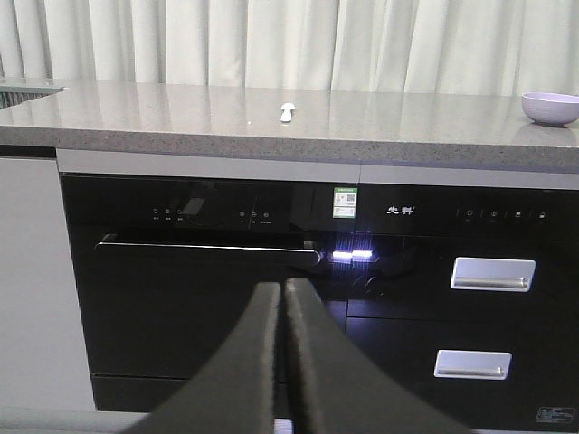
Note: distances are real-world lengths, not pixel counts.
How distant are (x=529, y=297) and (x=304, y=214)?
1.665 feet

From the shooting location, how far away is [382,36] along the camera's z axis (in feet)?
4.442

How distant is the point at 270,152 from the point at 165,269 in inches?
13.48

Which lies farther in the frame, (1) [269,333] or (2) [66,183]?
(2) [66,183]

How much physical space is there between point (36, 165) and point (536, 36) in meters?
1.382

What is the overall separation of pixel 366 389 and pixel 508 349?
110.3 centimetres

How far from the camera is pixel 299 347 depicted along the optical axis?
0.092m

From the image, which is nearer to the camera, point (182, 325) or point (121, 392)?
point (182, 325)

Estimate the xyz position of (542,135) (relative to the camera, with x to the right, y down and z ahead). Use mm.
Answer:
(519, -125, 895)

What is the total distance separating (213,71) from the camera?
1.417 meters

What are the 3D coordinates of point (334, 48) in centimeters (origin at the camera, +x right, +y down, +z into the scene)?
(17.2, -45.8, 138.1)

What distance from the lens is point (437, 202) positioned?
0.884m

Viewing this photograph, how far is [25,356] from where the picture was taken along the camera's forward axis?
41.38 inches

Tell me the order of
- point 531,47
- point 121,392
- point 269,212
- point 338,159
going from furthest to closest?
point 531,47 → point 121,392 → point 269,212 → point 338,159

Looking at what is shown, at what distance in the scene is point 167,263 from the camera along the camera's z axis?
94.4 centimetres

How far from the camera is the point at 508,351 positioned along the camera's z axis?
101.0 cm

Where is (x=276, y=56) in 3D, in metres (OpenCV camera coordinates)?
(-0.005, -0.440, 1.399)

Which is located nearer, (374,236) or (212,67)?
(374,236)

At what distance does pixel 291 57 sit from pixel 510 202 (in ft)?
2.615

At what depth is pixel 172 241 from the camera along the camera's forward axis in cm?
92.3

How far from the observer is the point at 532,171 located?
0.843m

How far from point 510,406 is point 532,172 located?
587 millimetres

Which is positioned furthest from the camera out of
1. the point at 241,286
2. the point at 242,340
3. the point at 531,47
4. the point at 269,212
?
the point at 531,47
